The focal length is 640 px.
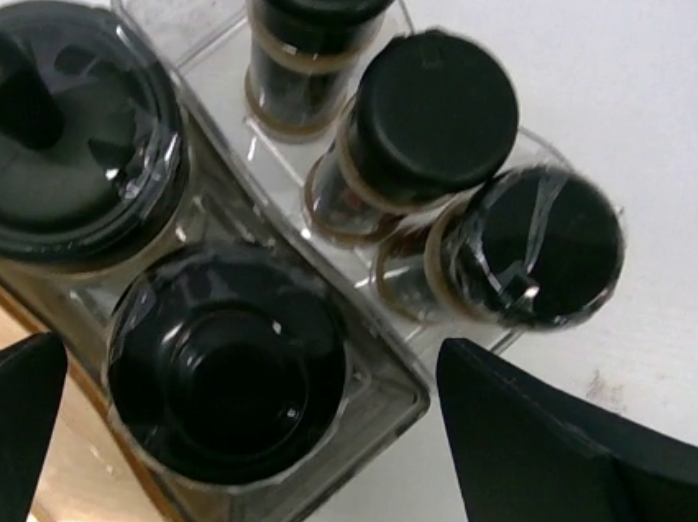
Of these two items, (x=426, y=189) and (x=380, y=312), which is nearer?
(x=426, y=189)

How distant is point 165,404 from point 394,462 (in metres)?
0.15

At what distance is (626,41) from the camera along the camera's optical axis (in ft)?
0.95

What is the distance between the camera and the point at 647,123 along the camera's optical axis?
0.29 meters

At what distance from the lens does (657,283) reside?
280 millimetres

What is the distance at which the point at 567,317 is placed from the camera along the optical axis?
15.8 centimetres

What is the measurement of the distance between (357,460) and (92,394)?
0.09 m

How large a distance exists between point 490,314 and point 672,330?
154 millimetres

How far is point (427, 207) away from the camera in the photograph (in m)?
0.18

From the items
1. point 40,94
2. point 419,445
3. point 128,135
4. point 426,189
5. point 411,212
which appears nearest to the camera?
point 40,94

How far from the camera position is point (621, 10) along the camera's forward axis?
28.9cm

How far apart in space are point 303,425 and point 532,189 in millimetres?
78

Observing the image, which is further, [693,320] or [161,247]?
[693,320]

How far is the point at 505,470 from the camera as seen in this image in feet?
0.36

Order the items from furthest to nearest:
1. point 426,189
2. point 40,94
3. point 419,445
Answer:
point 419,445 > point 426,189 > point 40,94

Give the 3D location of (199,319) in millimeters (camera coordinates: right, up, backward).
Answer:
(-32, -12, -133)

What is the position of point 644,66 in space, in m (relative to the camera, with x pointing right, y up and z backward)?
(0.124, 0.082, -0.288)

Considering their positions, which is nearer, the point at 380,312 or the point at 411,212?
the point at 411,212

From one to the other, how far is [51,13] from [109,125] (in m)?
0.03

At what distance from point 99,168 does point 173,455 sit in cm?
6.4

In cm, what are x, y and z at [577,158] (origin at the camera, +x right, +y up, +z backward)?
(9.4, 4.2, -27.9)

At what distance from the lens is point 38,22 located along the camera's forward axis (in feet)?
0.45

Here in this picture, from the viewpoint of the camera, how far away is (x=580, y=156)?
280 millimetres
